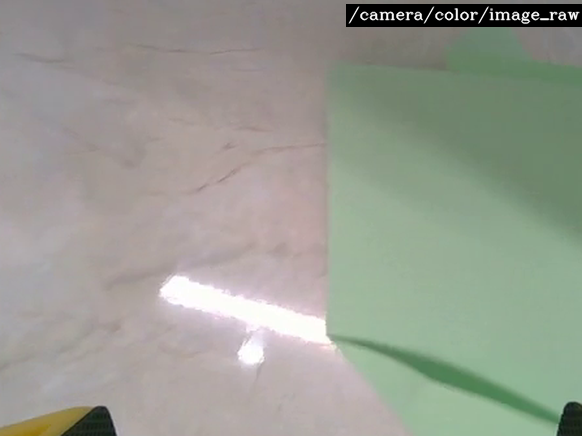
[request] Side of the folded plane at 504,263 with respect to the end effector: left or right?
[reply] right
